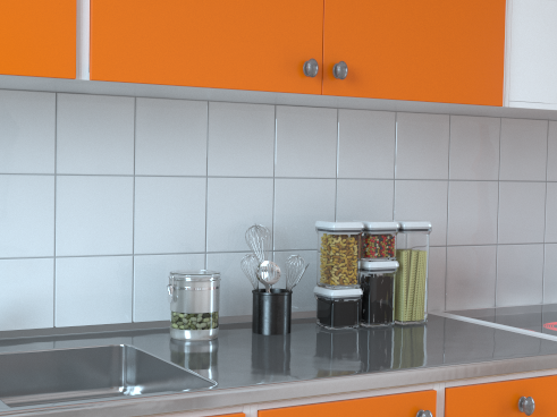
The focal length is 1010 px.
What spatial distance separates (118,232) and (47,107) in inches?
13.0

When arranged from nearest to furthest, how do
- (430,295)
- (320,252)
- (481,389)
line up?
(481,389), (320,252), (430,295)

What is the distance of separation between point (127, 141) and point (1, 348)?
22.0 inches

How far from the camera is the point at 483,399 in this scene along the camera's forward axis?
205 cm

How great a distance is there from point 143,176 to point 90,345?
44 cm

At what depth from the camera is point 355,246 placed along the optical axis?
7.97 ft

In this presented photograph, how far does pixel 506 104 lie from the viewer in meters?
2.46

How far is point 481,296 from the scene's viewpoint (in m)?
2.90

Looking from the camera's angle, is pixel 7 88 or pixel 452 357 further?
pixel 7 88

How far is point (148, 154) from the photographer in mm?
2385

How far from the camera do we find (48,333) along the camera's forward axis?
228cm

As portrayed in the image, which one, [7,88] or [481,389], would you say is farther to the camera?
[7,88]

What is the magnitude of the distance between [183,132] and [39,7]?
2.01ft

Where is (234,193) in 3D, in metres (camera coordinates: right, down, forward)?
(-0.11, -0.04, 2.50)

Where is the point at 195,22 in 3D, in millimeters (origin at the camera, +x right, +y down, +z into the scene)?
(-167, -376, 2039)

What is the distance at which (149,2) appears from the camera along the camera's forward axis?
1989mm

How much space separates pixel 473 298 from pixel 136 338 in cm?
108

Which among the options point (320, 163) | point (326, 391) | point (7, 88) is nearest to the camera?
point (326, 391)

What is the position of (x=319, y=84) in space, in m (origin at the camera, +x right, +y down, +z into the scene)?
(0.09, -0.27, 2.19)

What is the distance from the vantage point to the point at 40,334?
2269mm

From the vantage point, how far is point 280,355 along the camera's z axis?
2.08 meters

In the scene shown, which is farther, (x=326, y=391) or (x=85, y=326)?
(x=85, y=326)

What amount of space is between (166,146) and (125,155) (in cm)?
11
